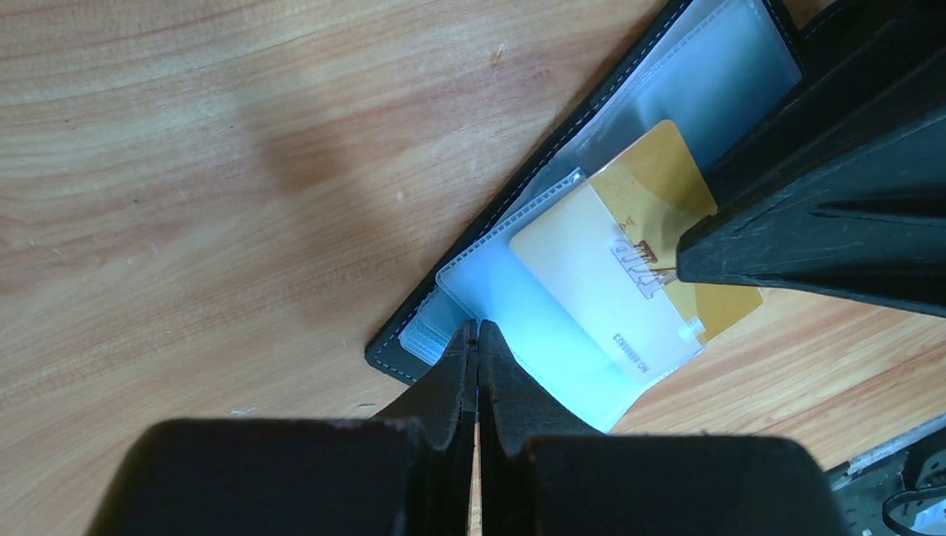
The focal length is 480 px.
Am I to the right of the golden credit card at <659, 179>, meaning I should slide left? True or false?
false
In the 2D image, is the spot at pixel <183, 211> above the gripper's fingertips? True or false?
true
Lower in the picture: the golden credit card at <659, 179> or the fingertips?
the fingertips
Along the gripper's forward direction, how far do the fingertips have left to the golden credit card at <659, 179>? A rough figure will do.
2 centimetres
